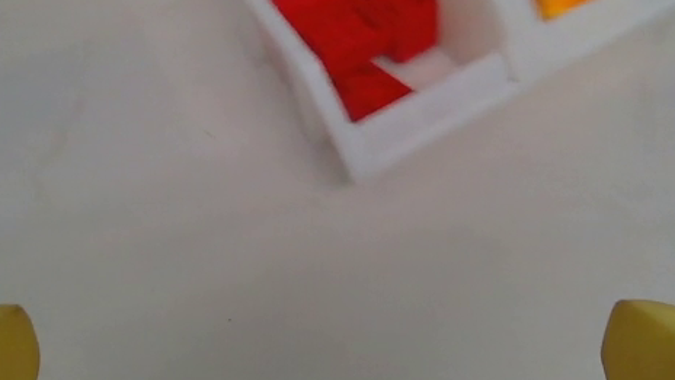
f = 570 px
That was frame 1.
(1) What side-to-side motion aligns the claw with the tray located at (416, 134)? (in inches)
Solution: 2.1 inches to the right.
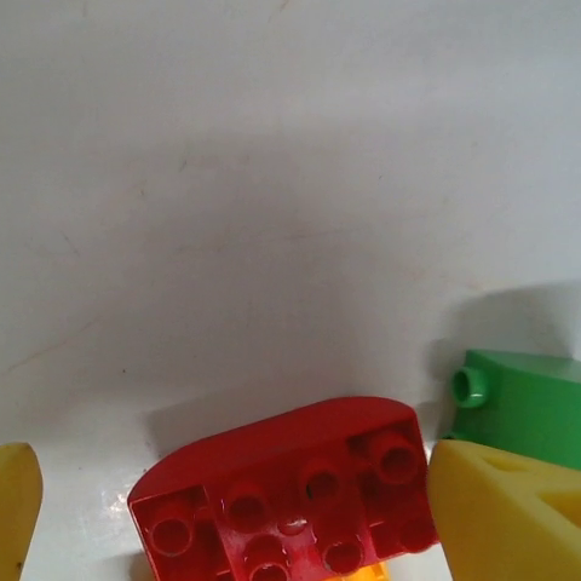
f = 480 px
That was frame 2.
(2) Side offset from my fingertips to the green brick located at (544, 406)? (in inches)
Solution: 2.4 inches to the right.
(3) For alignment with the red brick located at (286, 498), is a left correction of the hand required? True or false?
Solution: False.
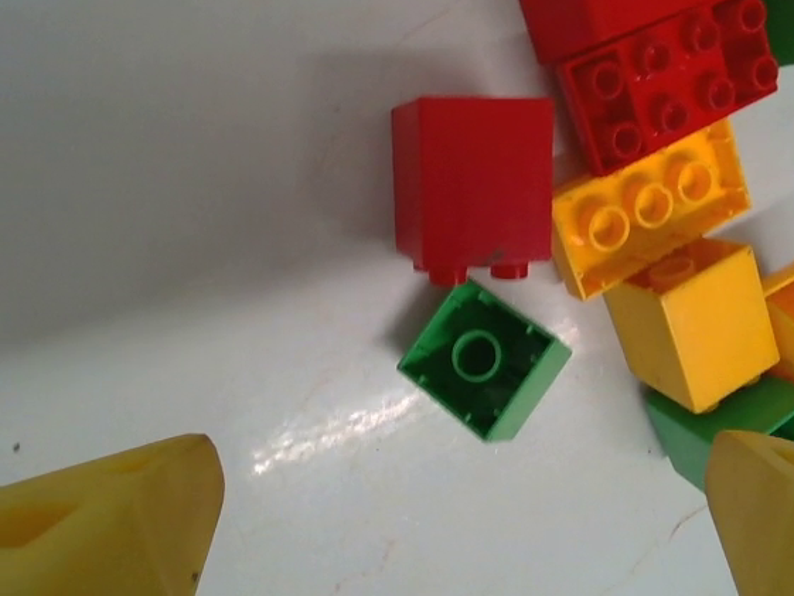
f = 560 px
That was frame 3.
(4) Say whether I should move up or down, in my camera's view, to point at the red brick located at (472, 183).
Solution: Up.
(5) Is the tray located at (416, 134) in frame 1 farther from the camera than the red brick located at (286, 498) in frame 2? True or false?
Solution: True.
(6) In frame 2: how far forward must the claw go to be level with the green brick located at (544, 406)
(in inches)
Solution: 0.2 inches.
